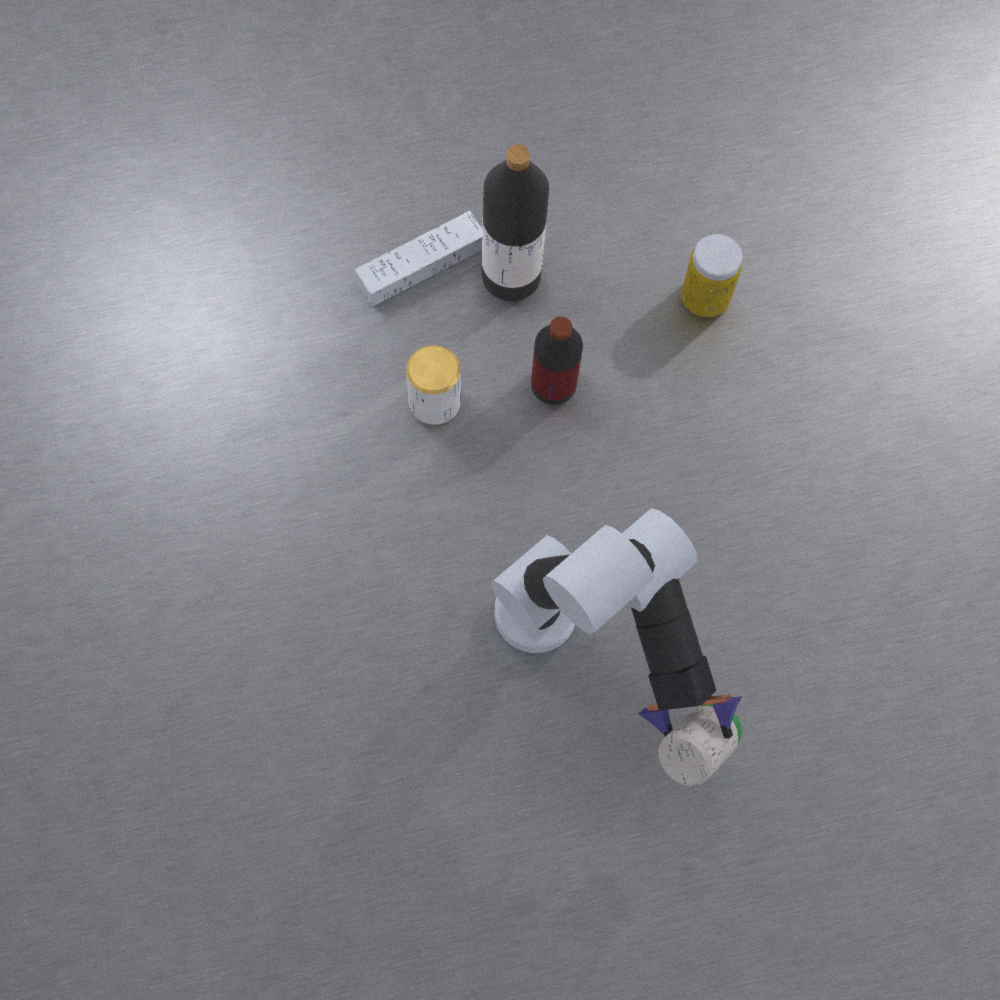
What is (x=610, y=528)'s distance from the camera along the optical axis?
1.710 meters

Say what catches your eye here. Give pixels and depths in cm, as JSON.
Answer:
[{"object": "bottle", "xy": [514, 226], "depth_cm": 203.6}]

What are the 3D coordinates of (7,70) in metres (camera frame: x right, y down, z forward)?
(-0.763, -0.665, 2.356)

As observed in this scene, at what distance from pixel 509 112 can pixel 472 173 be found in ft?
0.408

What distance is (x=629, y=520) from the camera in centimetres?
211.0

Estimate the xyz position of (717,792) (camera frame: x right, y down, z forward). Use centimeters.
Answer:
(28.3, 38.0, 197.6)

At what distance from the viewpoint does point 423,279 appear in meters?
2.236

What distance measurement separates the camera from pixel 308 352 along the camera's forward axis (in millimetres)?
2192

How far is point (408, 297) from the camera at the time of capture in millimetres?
2228

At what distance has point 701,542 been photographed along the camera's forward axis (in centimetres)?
210.0

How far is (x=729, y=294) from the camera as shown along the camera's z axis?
2.176 m

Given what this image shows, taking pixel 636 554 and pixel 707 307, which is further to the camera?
pixel 707 307

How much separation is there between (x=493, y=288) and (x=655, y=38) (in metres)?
0.529

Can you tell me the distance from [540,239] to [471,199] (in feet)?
0.756

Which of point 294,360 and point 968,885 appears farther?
point 294,360

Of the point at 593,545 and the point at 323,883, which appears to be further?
the point at 323,883

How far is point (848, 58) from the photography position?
2.399m

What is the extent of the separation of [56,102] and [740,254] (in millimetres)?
1073
